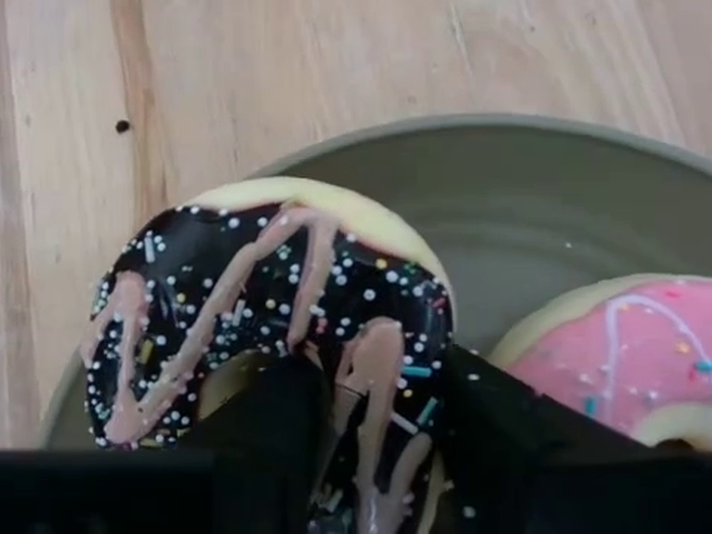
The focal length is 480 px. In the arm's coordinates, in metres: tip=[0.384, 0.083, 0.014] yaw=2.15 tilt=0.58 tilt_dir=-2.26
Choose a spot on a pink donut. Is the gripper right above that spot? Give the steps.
Pink donut: at (632, 356)
Spot straight below the gripper: (371, 351)
Gap right in the image ≈ 0.042 m
Gap up in the image ≈ -0.001 m
Image right, in the arm's axes = (cos(yaw), sin(yaw)) = (cos(2.15), sin(2.15)) = (-0.547, 0.837)
Image up, in the arm's axes = (-sin(yaw), cos(yaw)) = (-0.837, -0.547)
Move = gap right * image right + gap up * image up = 0.042 * (-0.547, 0.837) + (-0.001) * (-0.837, -0.547) = (-0.022, 0.036) m
New position = tip + move = (0.384, 0.083) + (-0.022, 0.036) = (0.362, 0.119) m
Length of the move = sqrt((-0.022)^2 + 0.036^2) = 0.042 m
Lined up (within 0.02 m)? 0.042 >= 0.02, so no
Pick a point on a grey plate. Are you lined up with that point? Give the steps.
Grey plate: at (545, 208)
Spot straight below the gripper: (371, 351)
Gap right in the image ≈ 0.041 m
Gap up in the image ≈ 0.033 m
Image right, in the arm's axes = (cos(yaw), sin(yaw)) = (cos(2.15), sin(2.15)) = (-0.547, 0.837)
Image up, in the arm's axes = (-sin(yaw), cos(yaw)) = (-0.837, -0.547)
Move = gap right * image right + gap up * image up = 0.041 * (-0.547, 0.837) + 0.033 * (-0.837, -0.547) = (-0.050, 0.016) m
New position = tip + move = (0.384, 0.083) + (-0.050, 0.016) = (0.334, 0.099) m
Length of the move = sqrt((-0.050)^2 + 0.016^2) = 0.052 m
Lined up (within 0.02 m)? 0.052 >= 0.02, so no
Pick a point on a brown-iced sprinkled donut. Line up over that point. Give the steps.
Brown-iced sprinkled donut: at (248, 297)
Spot straight below the gripper: (371, 351)
Gap right in the image ≈ -0.018 m
Gap up in the image ≈ 0.008 m
Image right, in the arm's axes = (cos(yaw), sin(yaw)) = (cos(2.15), sin(2.15)) = (-0.547, 0.837)
Image up, in the arm's axes = (-sin(yaw), cos(yaw)) = (-0.837, -0.547)
Move = gap right * image right + gap up * image up = -0.018 * (-0.547, 0.837) + 0.008 * (-0.837, -0.547) = (0.003, -0.019) m
New position = tip + move = (0.384, 0.083) + (0.003, -0.019) = (0.387, 0.064) m
Length of the move = sqrt(0.003^2 + (-0.019)^2) = 0.019 m
Lined up before moving (within 0.02 m)? 0.019 < 0.02, so yes
